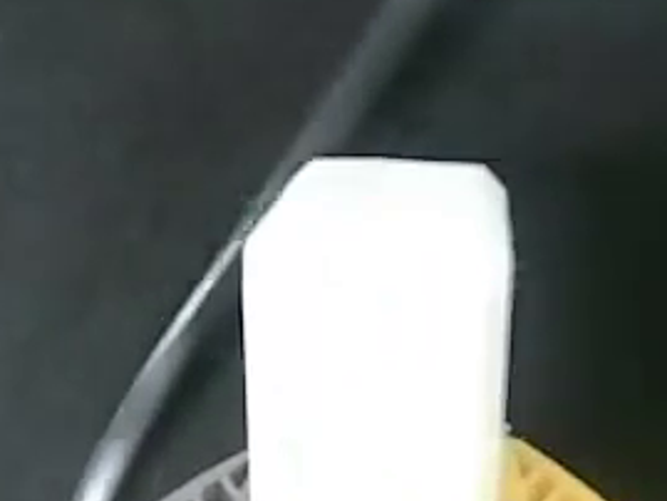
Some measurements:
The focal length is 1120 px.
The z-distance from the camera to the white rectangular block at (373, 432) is 3.6 in.
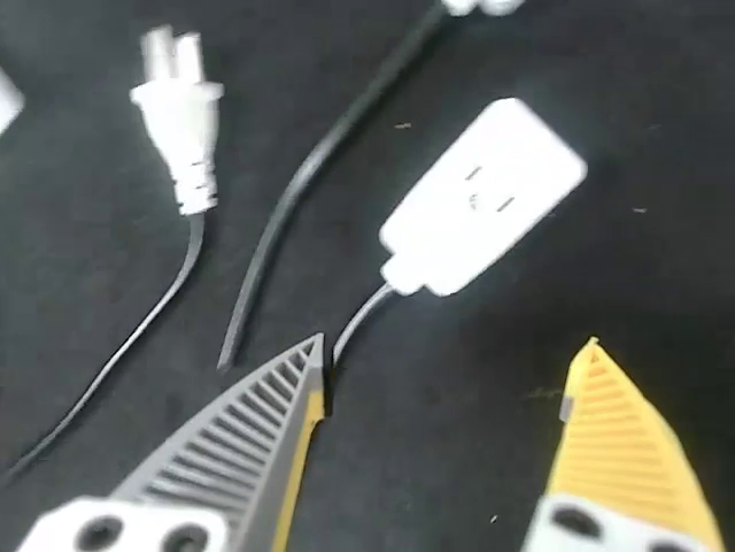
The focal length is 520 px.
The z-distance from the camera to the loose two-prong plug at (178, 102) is 6.2 in.
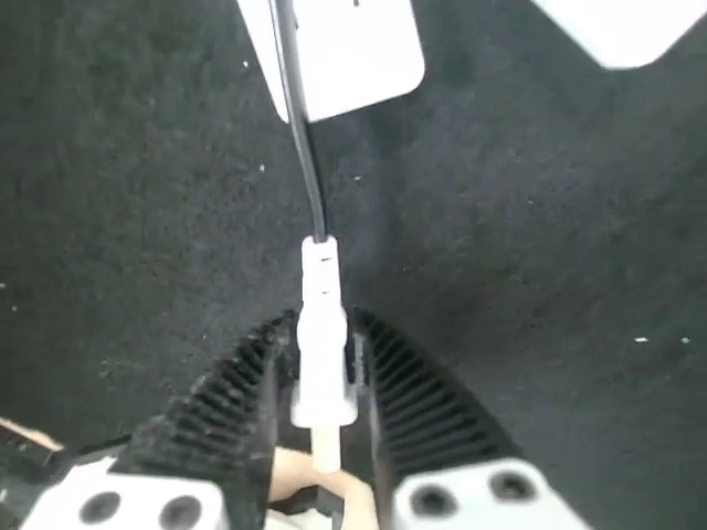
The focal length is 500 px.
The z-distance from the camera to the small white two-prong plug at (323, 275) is 4.6 in.
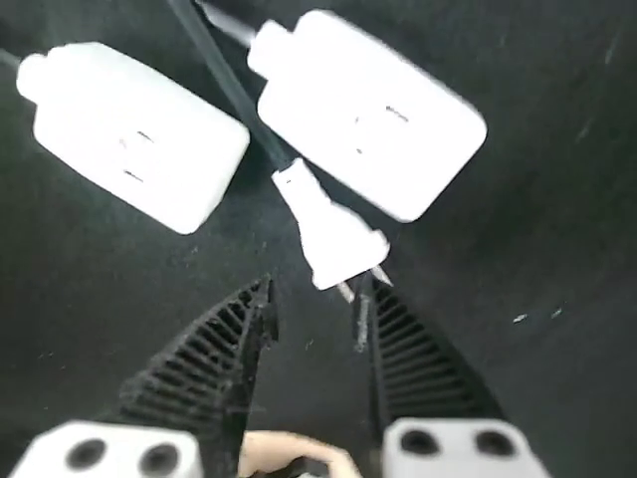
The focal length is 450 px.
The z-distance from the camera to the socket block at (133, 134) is 4.3 in.
